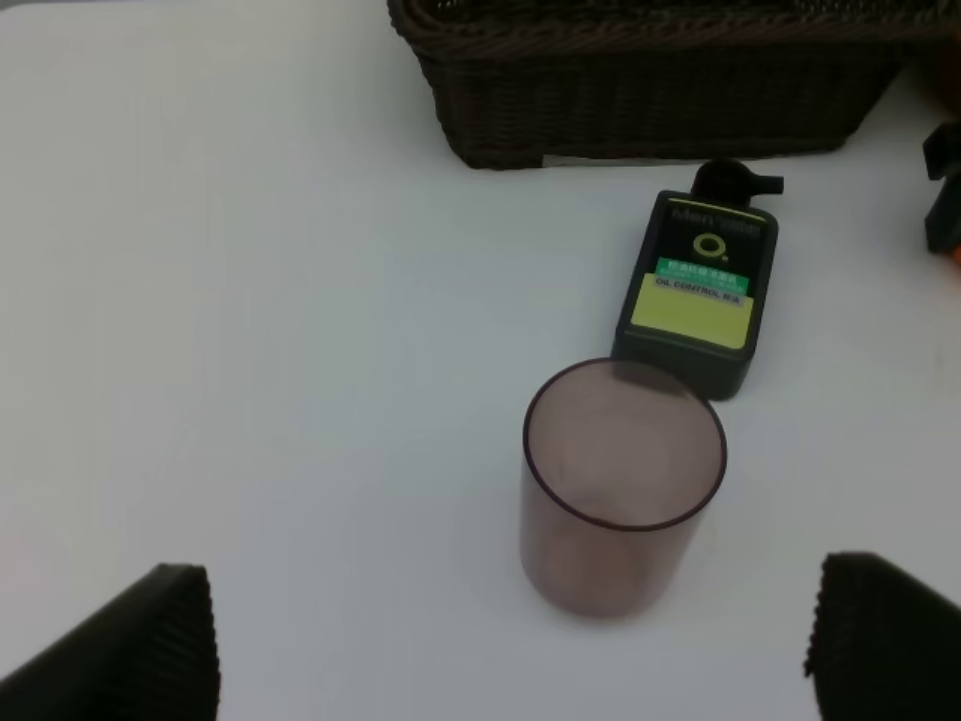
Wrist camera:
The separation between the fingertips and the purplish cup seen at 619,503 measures 273 mm.
